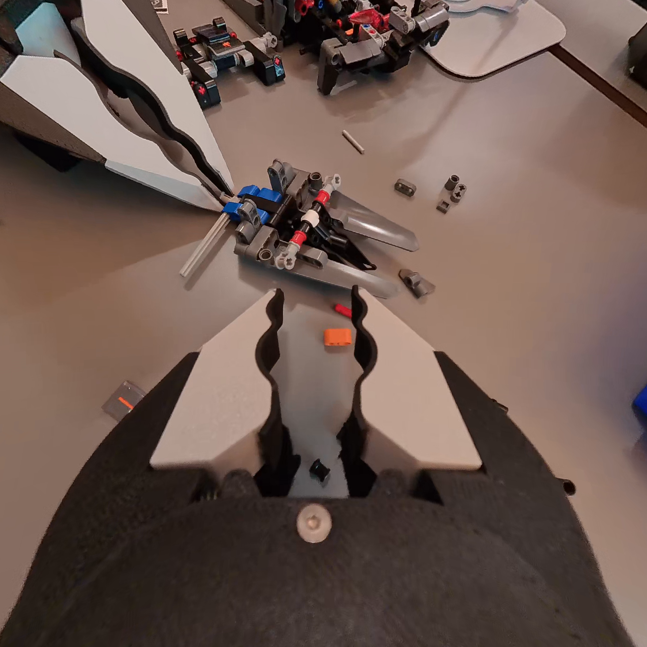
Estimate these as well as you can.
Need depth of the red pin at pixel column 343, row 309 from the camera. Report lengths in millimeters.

173 mm or so.

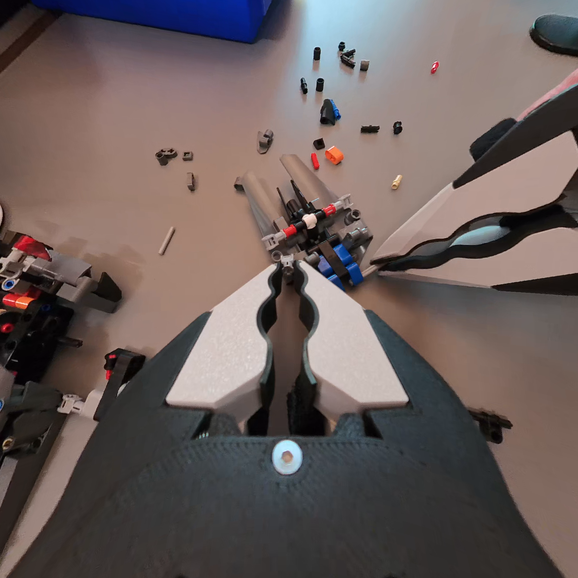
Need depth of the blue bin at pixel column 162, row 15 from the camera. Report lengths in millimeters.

258 mm or so.

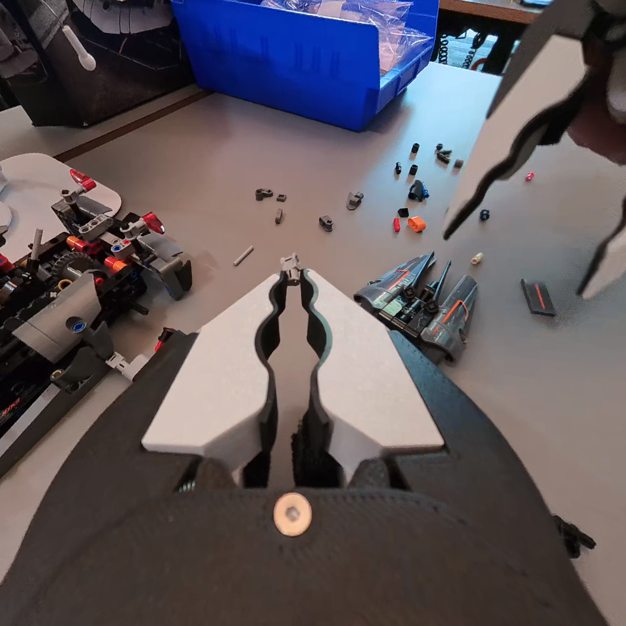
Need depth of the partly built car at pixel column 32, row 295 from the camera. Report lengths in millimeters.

173 mm or so.

